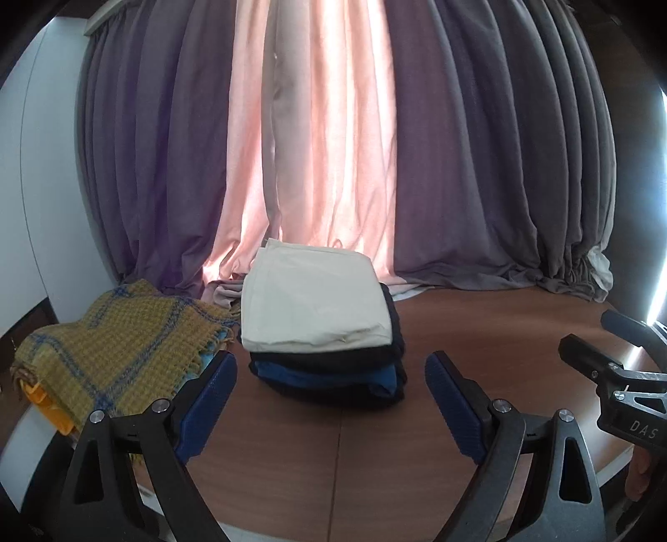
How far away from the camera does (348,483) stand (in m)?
0.26

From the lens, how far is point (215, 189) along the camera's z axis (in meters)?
0.57

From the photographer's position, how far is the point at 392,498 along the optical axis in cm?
23.5

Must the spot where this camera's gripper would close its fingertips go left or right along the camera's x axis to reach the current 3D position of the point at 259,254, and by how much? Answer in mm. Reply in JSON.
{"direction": "left", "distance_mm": 118}

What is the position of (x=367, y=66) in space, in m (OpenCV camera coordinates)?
(0.077, -0.447, 0.389)

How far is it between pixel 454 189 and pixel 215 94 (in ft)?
2.07

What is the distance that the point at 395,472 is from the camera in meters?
0.27

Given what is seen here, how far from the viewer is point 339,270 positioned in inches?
15.74

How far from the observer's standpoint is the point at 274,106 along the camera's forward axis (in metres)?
0.42

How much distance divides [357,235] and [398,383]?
0.35m

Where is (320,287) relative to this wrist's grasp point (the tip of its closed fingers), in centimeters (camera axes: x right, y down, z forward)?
(-1.3, -2.7, 23.5)

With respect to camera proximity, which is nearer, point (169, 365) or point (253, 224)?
point (169, 365)

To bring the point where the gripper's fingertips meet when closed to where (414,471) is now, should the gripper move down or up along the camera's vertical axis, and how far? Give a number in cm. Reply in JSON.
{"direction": "down", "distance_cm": 22.4}

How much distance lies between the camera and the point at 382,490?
0.812ft

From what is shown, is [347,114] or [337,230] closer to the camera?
[347,114]

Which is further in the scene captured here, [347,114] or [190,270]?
[190,270]

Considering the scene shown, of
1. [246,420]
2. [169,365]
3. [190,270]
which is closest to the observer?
[246,420]

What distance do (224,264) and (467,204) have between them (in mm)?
672

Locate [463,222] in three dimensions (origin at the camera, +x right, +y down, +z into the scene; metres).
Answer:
(0.340, -0.154, 0.581)

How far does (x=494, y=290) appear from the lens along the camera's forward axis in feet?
2.27

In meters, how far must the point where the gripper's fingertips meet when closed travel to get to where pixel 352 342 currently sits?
0.19

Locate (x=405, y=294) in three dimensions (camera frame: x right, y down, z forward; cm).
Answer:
(22.5, 3.7, 74.1)

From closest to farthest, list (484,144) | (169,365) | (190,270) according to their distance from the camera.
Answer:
(169,365)
(484,144)
(190,270)

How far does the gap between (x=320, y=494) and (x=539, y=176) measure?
2.803 ft

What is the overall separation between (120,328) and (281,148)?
57.4 centimetres

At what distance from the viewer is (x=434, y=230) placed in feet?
2.05

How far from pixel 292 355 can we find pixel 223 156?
497mm
